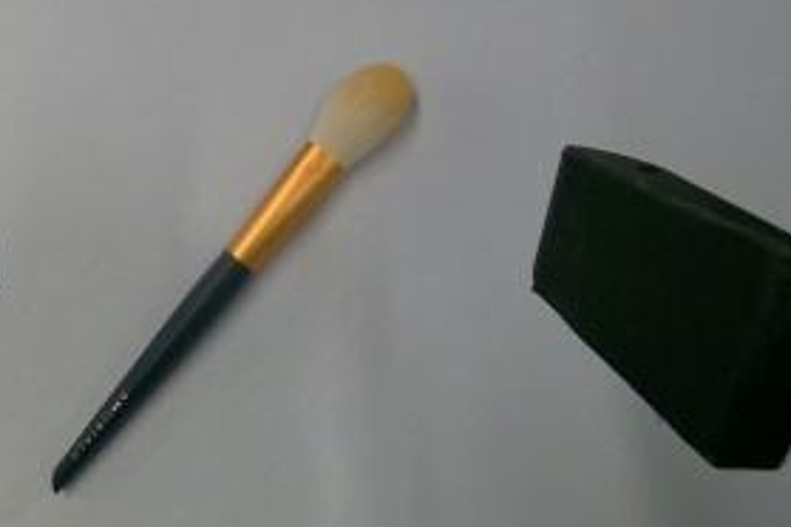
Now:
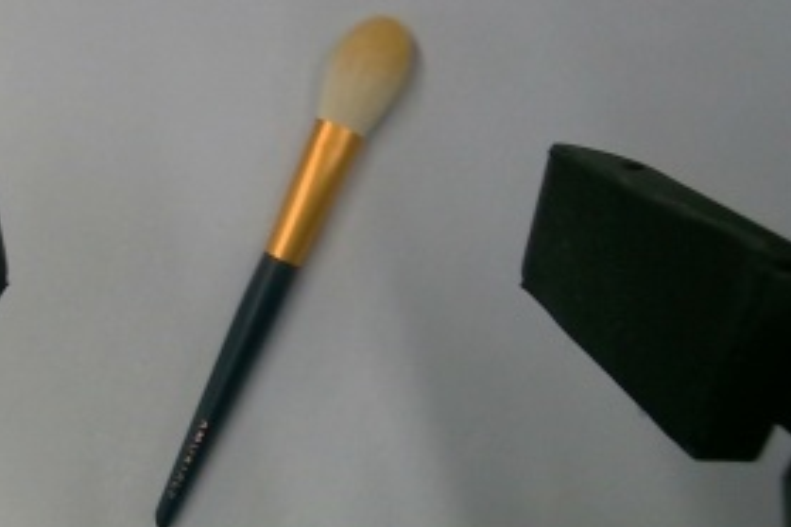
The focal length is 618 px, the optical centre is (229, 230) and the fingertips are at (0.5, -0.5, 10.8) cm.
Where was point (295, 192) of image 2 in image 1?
[266, 206]
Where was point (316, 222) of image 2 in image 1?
[279, 236]
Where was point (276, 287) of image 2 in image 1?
[225, 288]
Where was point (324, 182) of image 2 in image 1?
[296, 202]
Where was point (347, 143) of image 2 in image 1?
[328, 170]
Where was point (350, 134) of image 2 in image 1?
[333, 163]
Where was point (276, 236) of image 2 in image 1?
[238, 240]
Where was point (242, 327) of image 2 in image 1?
[181, 319]
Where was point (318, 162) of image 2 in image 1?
[296, 183]
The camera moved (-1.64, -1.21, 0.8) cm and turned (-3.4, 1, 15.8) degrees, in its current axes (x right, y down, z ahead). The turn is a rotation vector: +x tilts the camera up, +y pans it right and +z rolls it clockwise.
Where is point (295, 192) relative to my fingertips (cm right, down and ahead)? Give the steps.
In image 1: (266, 206)
Lens distortion: small
With the camera's turn undone = (266, 206) rotated by (3.4, -1, -15.8) degrees = (242, 162)
Parallax in x = 242 − 295 = -53 px
Pixels from centre = 242 − 229 = 13 px
Depth = (focal length × move right − pixels from centre × move ahead) / parallax = (618 × (-1.64) − 13 × 0.8) / (-53) = (-1013.52 − 10.4) / (-53) = -1023.92 / (-53) = 19.3 cm
Right of the camera = (x − centre x) × depth / focal length = (295 − 229) × 19.3 / 618 = 2.1 cm
Down from the camera = (y − centre y) × depth / focal length = (192 − 230) × 19.3 / 618 = -1.2 cm
Offset = (right, down, depth) − fingertips = (2.1, -1.2, 19.3) − (0.5, -0.5, 10.8) = (1.6, -0.7, 8.5) cm
Between the fingers? no
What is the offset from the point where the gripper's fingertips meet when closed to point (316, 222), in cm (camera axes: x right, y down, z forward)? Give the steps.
In image 1: (279, 236)
Lens distortion: small
With the camera's turn undone = (279, 236) rotated by (3.4, -1, -15.8) degrees = (263, 187)
Parallax in x = 263 − 316 = -53 px
Pixels from centre = 263 − 229 = 34 px
Depth = (focal length × move right − pixels from centre × move ahead) / parallax = (618 × (-1.64) − 34 × 0.8) / (-53) = (-1013.52 − 27.2) / (-53) = -1040.72 / (-53) = 19.6 cm
Right of the camera = (x − centre x) × depth / focal length = (316 − 229) × 19.6 / 618 = 2.8 cm
Down from the camera = (y − centre y) × depth / focal length = (222 − 230) × 19.6 / 618 = -0.3 cm
Offset = (right, down, depth) − fingertips = (2.8, -0.3, 19.6) − (0.5, -0.5, 10.8) = (2.3, 0.2, 8.8) cm
Between the fingers? no
